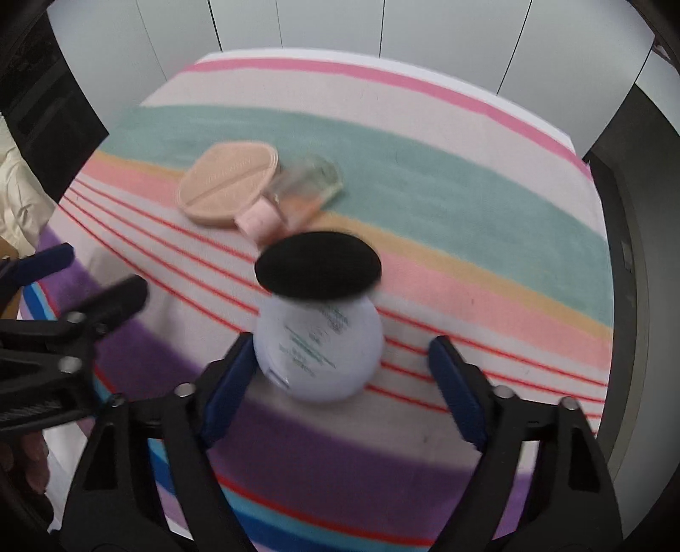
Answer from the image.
The real-world distance between the spot at pixel 301,485 and the spot at pixel 273,333 is approximately 78mm.
The real-world distance between the spot at pixel 253,384 and the spot at pixel 351,366 is approximately 50mm.
The real-world distance between the spot at pixel 291,252 and the spot at pixel 149,381 is approximately 112mm.
The spot at pixel 301,485 has a depth from the camera of 92mm.
From the lens, the spot at pixel 351,366 is about 101mm away.
Relative to the camera, the spot at pixel 291,252 sits at a depth of 111mm.
The camera sees the spot at pixel 383,315 at a depth of 125mm.
